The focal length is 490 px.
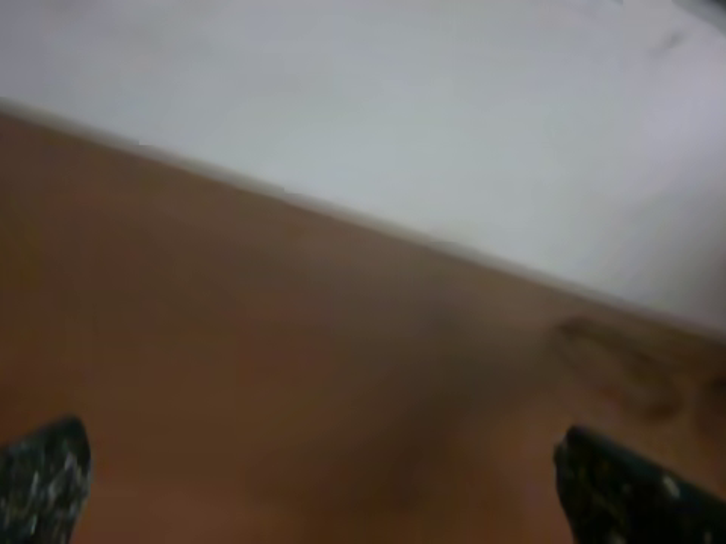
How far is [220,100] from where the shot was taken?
0.554 meters

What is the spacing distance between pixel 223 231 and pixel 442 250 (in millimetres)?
336

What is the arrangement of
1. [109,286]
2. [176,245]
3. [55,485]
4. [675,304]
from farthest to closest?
[675,304]
[176,245]
[109,286]
[55,485]

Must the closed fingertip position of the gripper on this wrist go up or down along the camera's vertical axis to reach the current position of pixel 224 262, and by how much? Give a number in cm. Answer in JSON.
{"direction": "up", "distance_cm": 4.3}

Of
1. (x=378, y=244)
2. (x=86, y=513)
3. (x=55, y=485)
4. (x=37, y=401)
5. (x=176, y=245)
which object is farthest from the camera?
(x=378, y=244)

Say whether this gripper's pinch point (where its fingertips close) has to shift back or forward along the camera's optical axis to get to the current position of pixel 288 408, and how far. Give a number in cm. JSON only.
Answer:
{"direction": "forward", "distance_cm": 24.5}

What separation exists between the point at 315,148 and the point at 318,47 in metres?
0.116

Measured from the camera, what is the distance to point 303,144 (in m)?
0.598

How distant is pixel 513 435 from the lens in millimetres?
424

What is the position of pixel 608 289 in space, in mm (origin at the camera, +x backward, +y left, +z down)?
(-811, -394, 28)

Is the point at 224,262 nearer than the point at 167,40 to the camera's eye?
Yes

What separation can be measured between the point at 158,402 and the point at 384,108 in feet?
1.416

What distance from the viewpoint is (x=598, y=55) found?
59.9 centimetres

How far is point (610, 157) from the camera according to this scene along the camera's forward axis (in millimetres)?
677

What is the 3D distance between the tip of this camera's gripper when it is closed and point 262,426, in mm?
241

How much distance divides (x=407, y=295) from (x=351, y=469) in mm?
264

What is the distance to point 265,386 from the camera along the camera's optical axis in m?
0.349

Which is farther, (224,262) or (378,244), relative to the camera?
(378,244)

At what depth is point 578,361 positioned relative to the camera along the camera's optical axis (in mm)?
601

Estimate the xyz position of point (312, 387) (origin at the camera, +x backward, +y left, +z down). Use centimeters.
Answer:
(-36.8, 3.8, 8.7)

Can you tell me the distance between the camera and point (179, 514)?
0.248m

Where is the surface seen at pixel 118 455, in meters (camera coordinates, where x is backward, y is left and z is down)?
(-0.259, 0.133, 0.100)

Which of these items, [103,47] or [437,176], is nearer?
[103,47]

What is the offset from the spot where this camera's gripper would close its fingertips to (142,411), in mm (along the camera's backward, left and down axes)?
(-193, 126, 51)

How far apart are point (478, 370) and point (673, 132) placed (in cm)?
45.0

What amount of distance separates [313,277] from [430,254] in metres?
0.233

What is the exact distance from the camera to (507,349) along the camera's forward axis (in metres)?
0.551
